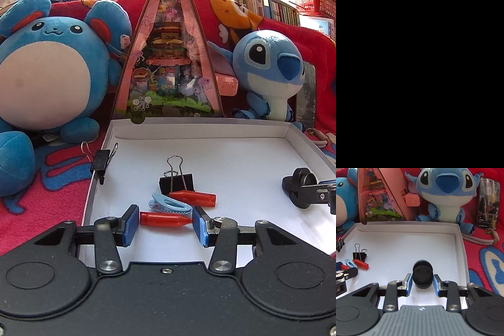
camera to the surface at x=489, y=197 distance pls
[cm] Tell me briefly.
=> Somewhere near 25.0 centimeters.
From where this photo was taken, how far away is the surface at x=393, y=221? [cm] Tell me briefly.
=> Depth: 27.0 centimeters.
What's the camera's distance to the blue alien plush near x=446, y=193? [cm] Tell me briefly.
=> Its depth is about 20.1 centimeters.
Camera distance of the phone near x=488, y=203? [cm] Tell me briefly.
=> Its depth is about 25.9 centimeters.
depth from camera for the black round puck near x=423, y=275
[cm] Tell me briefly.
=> Somewhere near 16.2 centimeters.
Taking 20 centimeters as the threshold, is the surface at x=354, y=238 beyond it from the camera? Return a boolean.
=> true
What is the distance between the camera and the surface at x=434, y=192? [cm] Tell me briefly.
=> It's roughly 21.0 centimeters from the lens.
